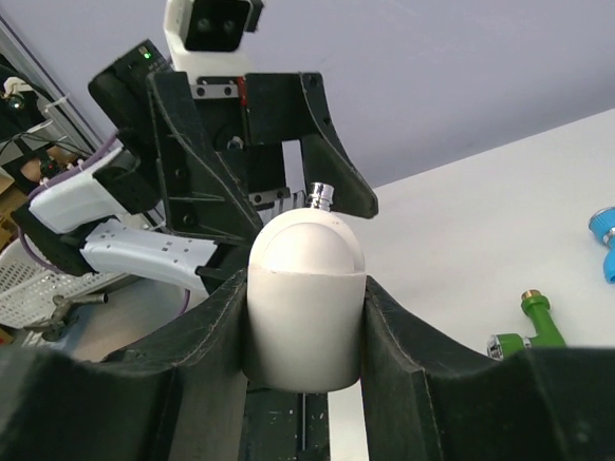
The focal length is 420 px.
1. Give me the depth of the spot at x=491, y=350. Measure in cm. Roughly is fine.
I'd say 40 centimeters.
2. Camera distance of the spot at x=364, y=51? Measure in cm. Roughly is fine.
Looks like 64 centimeters.
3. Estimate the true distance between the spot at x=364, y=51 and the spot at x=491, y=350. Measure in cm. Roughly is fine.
The distance is about 47 centimeters.
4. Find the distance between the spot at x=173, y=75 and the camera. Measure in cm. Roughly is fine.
Roughly 25 centimeters.
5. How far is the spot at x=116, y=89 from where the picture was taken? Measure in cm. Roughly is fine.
31 centimeters.
